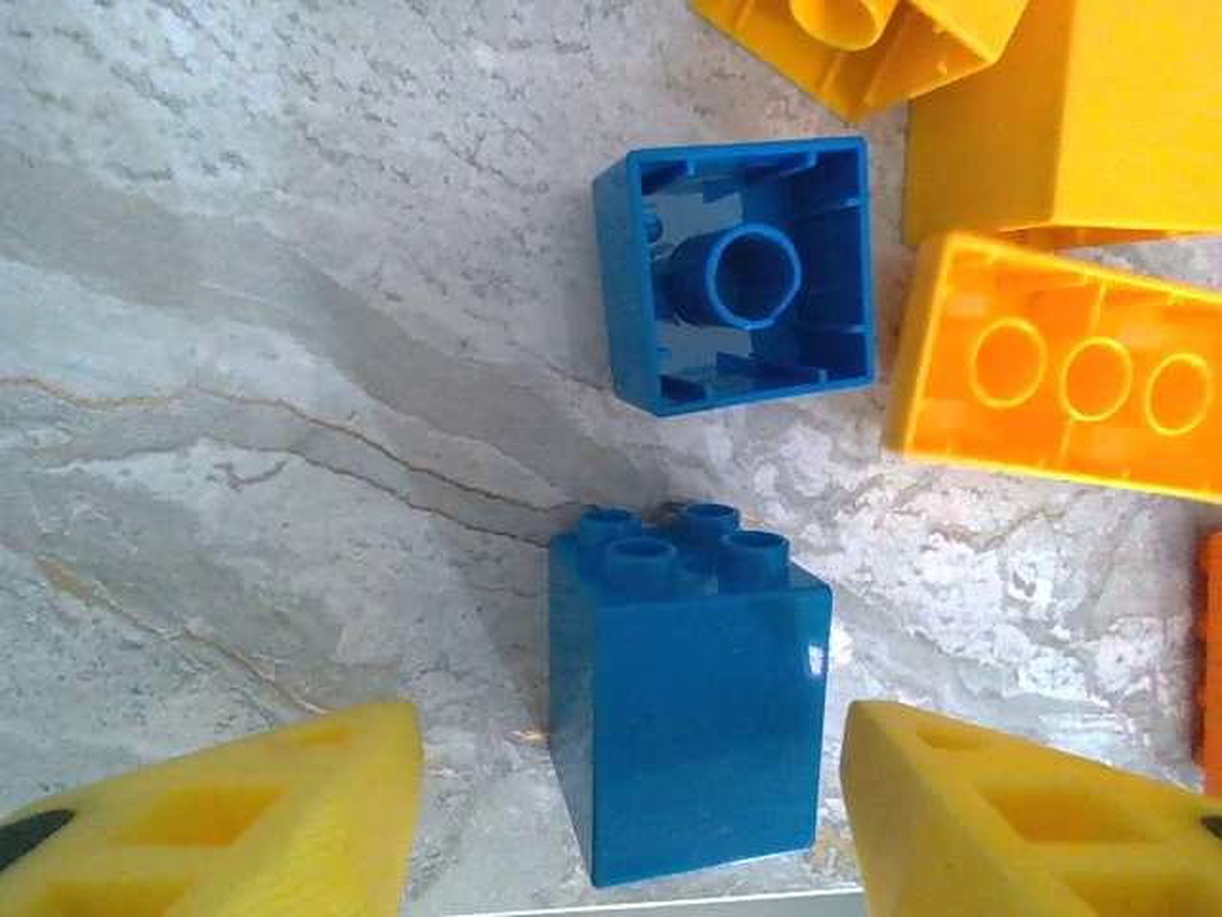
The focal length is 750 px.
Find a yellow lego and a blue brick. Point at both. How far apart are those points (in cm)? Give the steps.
Yellow lego: at (1083, 142), depth ≈ 9.4 cm
Blue brick: at (690, 629), depth ≈ 9.3 cm
Gap across the image ≈ 7.9 cm
Depth gap = 9.4 - 9.3 = 0.1 cm
Total distance = sqrt(gap across the image^2 + depth gap^2) = sqrt(7.9^2 + 0.1^2) = 7.9 cm
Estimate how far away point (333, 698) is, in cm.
11.3
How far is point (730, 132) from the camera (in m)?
0.113
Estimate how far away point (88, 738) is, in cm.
10.5
